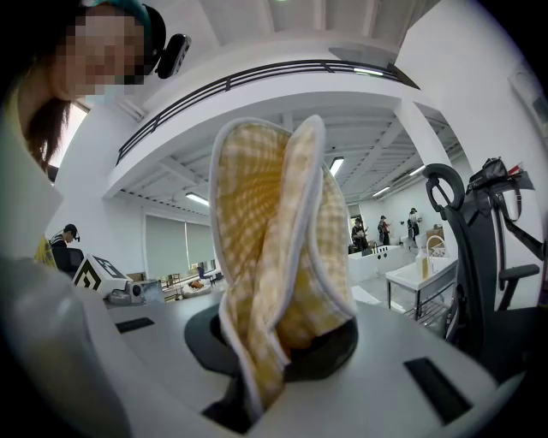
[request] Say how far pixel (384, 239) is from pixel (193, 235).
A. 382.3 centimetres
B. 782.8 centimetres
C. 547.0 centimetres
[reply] B.
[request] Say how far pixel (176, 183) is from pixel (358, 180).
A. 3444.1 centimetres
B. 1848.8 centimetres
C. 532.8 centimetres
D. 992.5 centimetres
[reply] C.
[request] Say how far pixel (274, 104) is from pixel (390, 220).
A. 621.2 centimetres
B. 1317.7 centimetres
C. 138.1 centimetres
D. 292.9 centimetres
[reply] A.
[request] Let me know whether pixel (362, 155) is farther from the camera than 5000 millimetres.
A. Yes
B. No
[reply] B.
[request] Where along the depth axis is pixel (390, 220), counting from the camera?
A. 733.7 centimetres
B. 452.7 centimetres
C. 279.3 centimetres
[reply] B.
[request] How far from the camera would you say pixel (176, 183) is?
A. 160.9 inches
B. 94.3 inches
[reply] B.
